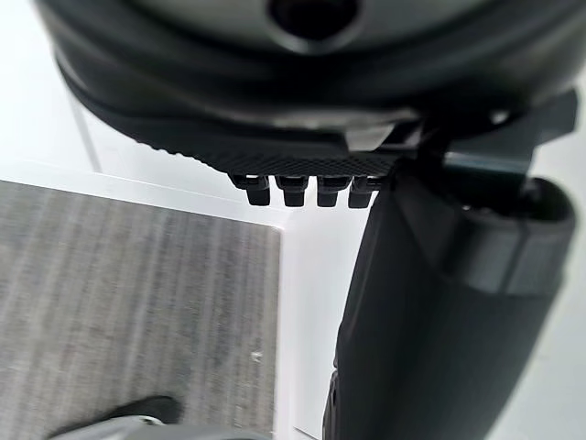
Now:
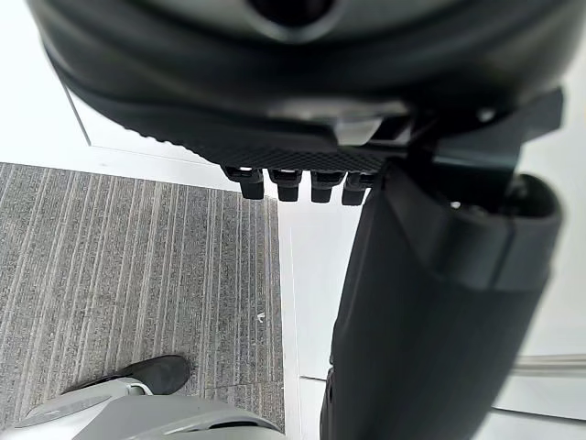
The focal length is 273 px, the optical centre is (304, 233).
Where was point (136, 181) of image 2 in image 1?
[140, 207]
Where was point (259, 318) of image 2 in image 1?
[255, 357]
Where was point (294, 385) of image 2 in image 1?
[286, 431]
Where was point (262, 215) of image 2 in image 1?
[265, 247]
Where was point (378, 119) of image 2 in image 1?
moved
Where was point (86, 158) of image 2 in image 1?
[91, 181]
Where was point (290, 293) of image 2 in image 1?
[290, 335]
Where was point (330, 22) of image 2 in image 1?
moved
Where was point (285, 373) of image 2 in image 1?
[277, 416]
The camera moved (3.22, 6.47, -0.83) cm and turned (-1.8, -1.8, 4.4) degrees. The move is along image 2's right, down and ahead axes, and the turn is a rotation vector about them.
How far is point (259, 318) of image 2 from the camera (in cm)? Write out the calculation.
In image 1: (255, 357)
Lens distortion: small
Without the rotation = (255, 357) rotated by (1.8, 1.8, -4.4) degrees = (274, 349)
Parallax in y = 349 - 318 = 31 px
Pixels from centre = 349 - 233 = 116 px
Depth = (focal length * move down - pixels from centre * move ahead) / parallax = (273 * 6.47 - 116 * (-0.83)) / 31 = (1766.31 - (-96.28)) / 31 = 1862.59 / 31 = 60.1 cm
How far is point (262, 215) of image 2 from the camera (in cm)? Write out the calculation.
In image 1: (265, 247)
Lens distortion: small
Without the rotation = (265, 247) rotated by (1.8, 1.8, -4.4) degrees = (275, 241)
Parallax in y = 241 - 215 = 26 px
Pixels from centre = 241 - 233 = 8 px
Depth = (focal length * move down - pixels from centre * move ahead) / parallax = (273 * 6.47 - 8 * (-0.83)) / 26 = (1766.31 - (-6.64)) / 26 = 1772.95 / 26 = 68.2 cm
